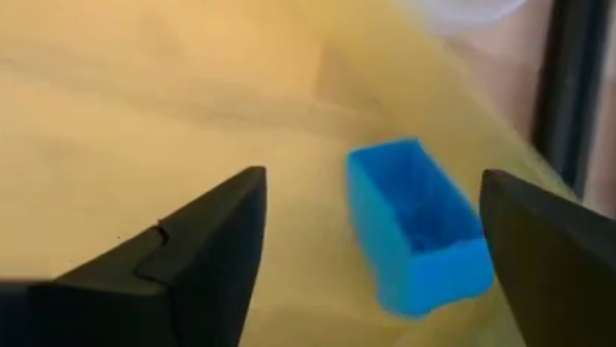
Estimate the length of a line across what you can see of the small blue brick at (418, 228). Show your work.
Real size ≈ 6.3 cm
Endpoints: (388, 142), (444, 303)
Size in the image = √((444 - 388)² + (303 - 142)²) = 170 px
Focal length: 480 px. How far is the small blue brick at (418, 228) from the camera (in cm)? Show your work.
Depth = focal length · real size / size in the image = 480 · 6.3 / 170 = 17.8 cm
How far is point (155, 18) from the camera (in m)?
0.20
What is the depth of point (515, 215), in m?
0.09
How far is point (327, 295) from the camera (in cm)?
20.5
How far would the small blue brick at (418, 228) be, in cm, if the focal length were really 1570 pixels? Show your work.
Depth = focal length · real size / size in the image = 1570 · 6.3 / 170 = 58.2 cm
